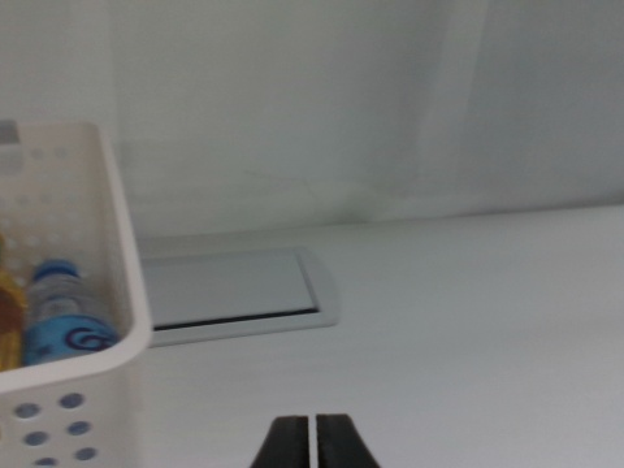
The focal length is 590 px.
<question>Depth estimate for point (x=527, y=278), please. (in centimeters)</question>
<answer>approximately 48.9 centimeters</answer>
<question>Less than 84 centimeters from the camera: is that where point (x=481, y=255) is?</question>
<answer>yes</answer>
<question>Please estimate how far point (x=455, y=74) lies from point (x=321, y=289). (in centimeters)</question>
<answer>approximately 22.3 centimeters</answer>
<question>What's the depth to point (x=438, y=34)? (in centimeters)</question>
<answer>approximately 48.7 centimeters</answer>
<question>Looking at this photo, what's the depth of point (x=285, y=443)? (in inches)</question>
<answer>approximately 3.2 inches</answer>
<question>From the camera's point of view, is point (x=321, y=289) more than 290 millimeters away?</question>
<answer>yes</answer>
